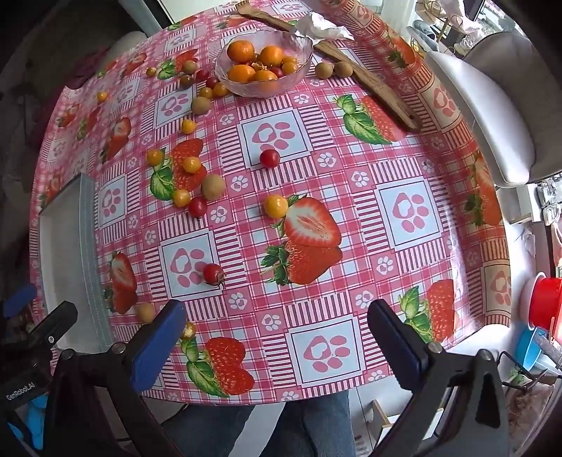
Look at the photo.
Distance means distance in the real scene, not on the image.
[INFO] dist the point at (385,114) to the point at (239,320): 30.4 centimeters
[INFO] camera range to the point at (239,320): 21.7 centimeters
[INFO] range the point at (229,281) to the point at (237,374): 11.2 centimeters
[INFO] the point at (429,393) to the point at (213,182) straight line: 22.8 centimeters
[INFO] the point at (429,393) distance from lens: 4.1 centimeters
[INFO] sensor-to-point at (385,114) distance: 21.6 centimeters
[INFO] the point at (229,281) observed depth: 22.2 centimeters
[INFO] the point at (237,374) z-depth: 21.0 centimeters
